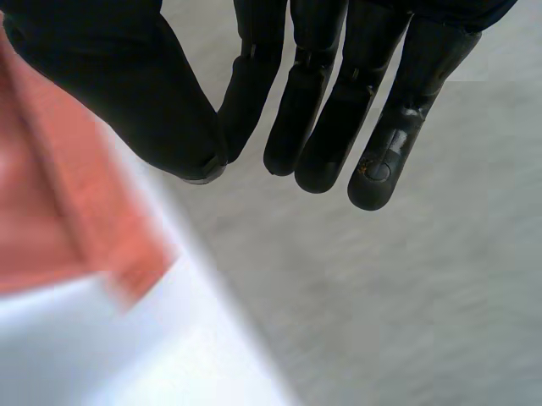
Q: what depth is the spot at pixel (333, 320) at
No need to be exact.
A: 54 cm
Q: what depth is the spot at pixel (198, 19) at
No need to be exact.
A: 59 cm
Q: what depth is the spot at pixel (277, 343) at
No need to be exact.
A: 56 cm
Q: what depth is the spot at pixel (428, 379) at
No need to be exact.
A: 52 cm
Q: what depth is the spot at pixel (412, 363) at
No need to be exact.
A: 53 cm
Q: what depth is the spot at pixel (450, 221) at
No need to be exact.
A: 52 cm
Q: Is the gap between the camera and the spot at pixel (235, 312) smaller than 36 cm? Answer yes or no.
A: no
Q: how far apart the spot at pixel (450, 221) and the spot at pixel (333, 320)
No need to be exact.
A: 25 cm
